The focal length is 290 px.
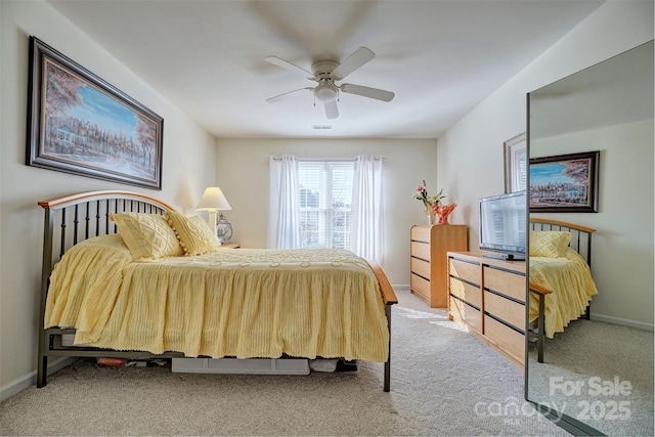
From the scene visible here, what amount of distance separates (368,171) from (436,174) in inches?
44.5

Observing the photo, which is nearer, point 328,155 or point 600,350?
point 600,350

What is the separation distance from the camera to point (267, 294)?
5.87ft

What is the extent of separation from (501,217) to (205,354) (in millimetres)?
2681

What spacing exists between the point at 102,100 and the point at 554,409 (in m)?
3.75

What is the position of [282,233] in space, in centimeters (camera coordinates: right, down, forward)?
(-72, 25, 460)

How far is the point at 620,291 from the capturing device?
53.4 inches

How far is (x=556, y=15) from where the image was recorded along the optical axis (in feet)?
6.18

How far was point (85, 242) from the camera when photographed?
6.34 feet

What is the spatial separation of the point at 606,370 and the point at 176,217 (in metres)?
3.16

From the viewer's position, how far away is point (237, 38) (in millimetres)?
2137

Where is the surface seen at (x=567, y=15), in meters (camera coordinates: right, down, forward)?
(1.58, -1.34, 1.88)

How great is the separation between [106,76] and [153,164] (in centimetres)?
89

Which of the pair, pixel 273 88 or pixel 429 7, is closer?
pixel 429 7

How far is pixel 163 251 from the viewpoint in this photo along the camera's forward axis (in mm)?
2250

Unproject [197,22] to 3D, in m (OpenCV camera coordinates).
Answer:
(-0.90, -1.36, 1.97)

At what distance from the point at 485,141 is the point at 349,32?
6.87ft

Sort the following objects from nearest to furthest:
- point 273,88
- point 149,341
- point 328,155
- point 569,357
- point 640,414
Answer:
1. point 640,414
2. point 569,357
3. point 149,341
4. point 273,88
5. point 328,155

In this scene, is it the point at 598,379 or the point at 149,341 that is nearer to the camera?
the point at 598,379

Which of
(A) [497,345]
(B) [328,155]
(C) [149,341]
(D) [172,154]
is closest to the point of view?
(C) [149,341]

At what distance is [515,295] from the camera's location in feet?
7.00

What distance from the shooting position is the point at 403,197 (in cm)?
472

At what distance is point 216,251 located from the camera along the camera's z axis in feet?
10.00
